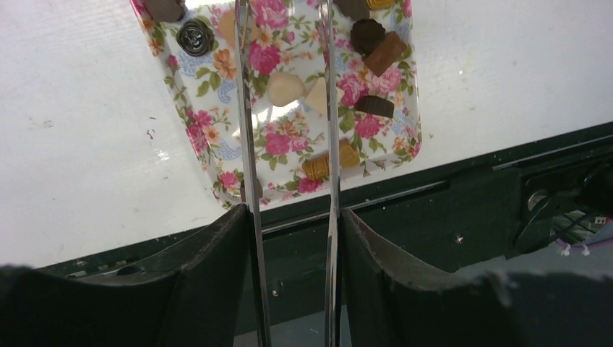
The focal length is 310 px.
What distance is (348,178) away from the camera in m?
0.320

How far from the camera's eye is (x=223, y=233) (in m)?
0.104

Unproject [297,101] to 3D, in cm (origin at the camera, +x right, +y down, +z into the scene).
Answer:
(-0.7, -7.1, 29.2)

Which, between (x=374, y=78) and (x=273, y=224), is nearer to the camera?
(x=374, y=78)

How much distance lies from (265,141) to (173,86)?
9.3 centimetres

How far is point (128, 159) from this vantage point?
11.55 inches

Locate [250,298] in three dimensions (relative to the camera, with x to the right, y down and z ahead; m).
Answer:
(-0.066, 0.148, 0.382)

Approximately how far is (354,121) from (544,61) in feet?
0.678

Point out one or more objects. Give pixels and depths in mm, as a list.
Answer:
- tray (203, 137): 290 mm

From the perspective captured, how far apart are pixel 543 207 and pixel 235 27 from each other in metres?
0.413

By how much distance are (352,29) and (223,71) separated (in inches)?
4.53

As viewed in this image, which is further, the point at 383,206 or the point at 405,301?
the point at 383,206

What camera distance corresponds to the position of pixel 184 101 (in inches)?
10.66

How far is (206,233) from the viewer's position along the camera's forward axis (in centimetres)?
10.4

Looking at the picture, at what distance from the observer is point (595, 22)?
30.7 cm

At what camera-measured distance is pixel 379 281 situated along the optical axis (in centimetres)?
6.5

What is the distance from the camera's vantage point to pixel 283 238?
14.18 inches

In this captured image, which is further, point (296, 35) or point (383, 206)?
point (383, 206)
